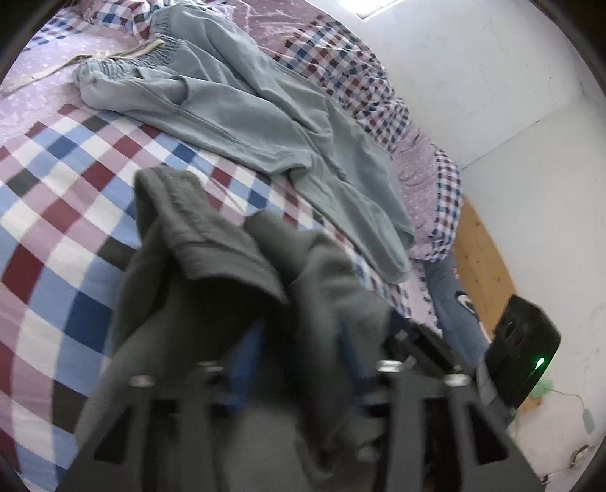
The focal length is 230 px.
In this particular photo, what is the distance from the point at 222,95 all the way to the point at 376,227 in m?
0.383

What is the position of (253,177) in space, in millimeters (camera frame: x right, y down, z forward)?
(-54, -104, 269)

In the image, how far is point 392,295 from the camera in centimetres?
46.2

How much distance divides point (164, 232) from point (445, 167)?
98.9 cm

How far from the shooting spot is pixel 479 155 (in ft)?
3.717

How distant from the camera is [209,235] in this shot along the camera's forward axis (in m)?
0.102

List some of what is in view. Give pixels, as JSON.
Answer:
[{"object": "small green light", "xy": [539, 363]}, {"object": "dark grey fleece garment", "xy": [212, 273]}]

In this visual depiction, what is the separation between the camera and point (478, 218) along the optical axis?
1.028 meters

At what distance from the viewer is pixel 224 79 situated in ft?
0.913

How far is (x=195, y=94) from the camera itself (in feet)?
0.664

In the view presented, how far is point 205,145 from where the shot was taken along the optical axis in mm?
225

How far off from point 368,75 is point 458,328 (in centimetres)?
93.5

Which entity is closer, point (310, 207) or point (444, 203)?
point (310, 207)

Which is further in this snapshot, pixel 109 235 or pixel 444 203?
pixel 444 203

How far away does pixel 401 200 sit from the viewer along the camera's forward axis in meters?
0.607

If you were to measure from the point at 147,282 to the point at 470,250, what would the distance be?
1.360m

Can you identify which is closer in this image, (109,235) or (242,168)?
(109,235)

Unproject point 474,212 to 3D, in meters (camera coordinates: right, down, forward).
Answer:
(1.034, -0.292, 1.055)
